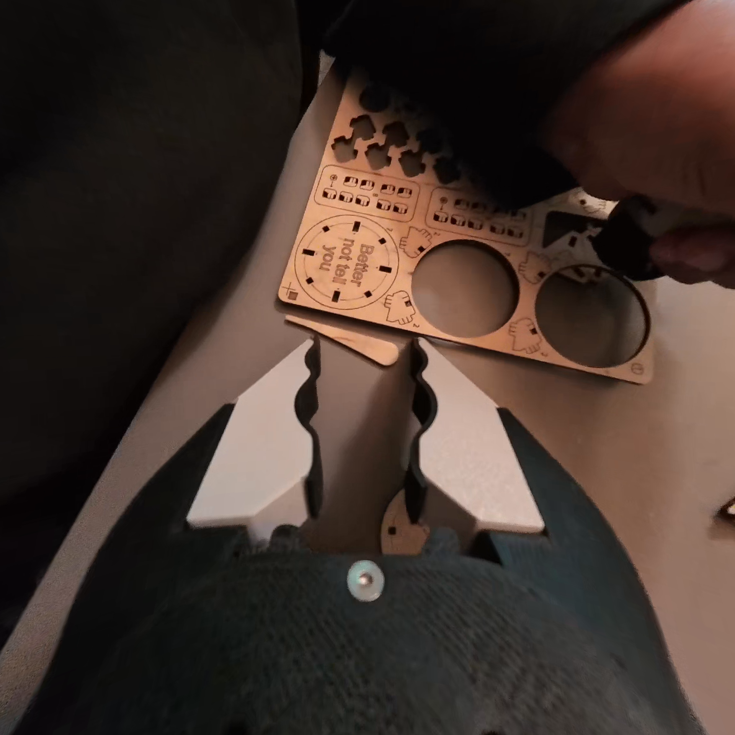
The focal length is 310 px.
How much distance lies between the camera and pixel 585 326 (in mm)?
154

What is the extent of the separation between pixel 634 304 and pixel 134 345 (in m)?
0.234

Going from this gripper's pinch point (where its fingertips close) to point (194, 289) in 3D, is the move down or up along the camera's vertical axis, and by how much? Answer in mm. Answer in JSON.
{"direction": "up", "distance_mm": 21}

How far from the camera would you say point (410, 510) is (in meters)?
0.120

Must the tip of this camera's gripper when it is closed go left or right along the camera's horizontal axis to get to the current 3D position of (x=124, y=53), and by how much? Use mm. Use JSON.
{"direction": "left", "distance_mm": 76}

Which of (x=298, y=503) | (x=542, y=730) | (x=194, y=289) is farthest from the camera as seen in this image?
(x=194, y=289)

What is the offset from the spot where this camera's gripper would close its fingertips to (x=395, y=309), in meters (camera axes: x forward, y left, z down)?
(0.000, -0.014, -0.014)

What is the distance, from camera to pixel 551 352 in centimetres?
14.5

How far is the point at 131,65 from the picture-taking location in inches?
3.91

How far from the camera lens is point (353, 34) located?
160 mm

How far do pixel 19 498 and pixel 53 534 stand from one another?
3.3 centimetres

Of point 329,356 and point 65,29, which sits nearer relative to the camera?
point 65,29

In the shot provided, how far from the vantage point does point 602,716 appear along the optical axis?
0.038m

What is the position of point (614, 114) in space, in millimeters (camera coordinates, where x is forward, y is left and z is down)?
(102, -82, -84)

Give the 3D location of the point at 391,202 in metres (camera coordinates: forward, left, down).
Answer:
(0.165, -0.013, -0.088)

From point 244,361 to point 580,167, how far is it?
0.171 m

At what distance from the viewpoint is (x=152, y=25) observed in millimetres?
100

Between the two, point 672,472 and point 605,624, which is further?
point 672,472

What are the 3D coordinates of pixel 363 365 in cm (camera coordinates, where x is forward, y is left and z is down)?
(15.4, 0.2, -0.1)

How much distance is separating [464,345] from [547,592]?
11.5 centimetres

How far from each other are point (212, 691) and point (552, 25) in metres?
0.187

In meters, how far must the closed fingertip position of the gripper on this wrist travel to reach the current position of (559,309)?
0.098

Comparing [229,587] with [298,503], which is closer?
[229,587]

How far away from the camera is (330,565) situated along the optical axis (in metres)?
0.052

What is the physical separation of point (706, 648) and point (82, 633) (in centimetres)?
21.9

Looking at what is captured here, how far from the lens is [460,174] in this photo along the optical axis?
167 millimetres

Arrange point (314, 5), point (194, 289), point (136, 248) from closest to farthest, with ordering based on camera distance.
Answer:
1. point (136, 248)
2. point (194, 289)
3. point (314, 5)
